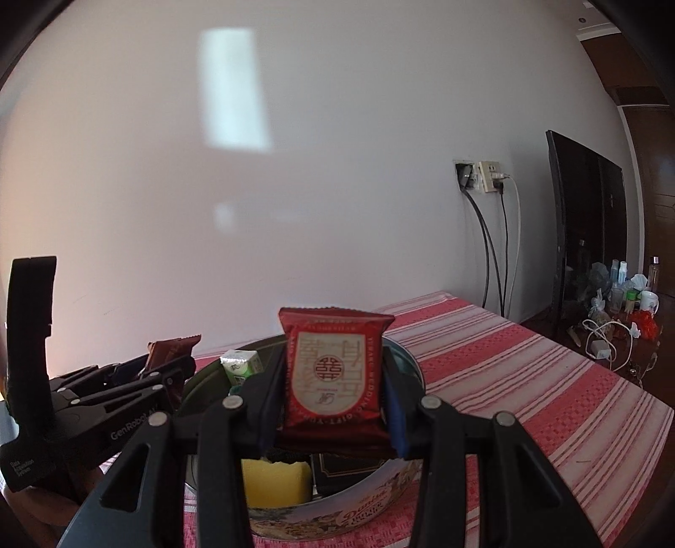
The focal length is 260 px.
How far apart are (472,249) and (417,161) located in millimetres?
312

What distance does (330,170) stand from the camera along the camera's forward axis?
0.55 metres

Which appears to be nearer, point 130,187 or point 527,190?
point 130,187

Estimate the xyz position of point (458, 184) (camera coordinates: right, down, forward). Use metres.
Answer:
(0.369, -0.300, 0.633)

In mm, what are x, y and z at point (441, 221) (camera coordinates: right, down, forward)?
(306, -186, 644)

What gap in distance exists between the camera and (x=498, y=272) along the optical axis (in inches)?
28.43

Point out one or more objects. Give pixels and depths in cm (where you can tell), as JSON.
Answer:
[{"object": "red wedding biscuit packet", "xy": [333, 371], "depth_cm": 9.7}, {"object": "green-and-white pack", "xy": [241, 364]}, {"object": "dark screen", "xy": [591, 227]}]

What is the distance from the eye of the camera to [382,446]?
3.33 inches

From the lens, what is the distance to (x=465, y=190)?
638 millimetres

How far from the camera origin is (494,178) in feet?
2.14

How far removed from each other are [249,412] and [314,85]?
2.197ft

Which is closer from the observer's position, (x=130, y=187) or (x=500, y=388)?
(x=500, y=388)

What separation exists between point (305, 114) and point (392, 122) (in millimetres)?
222

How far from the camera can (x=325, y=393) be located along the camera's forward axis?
92 millimetres

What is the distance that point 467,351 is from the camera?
14.93 inches

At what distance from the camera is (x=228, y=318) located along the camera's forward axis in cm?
57.6

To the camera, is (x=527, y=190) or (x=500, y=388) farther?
(x=527, y=190)

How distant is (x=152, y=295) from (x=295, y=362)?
588 mm
